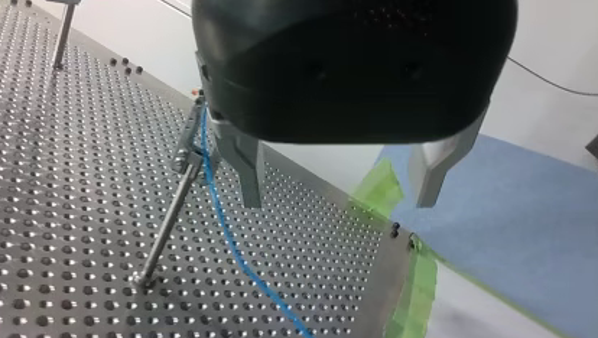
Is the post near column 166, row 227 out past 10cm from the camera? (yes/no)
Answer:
yes
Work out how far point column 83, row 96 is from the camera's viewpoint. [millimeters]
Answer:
580mm
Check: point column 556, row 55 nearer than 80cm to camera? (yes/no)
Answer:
no
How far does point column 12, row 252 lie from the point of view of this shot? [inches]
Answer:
12.7in
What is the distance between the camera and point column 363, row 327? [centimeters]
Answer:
43.2cm
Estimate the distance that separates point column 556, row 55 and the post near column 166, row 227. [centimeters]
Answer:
112.1cm
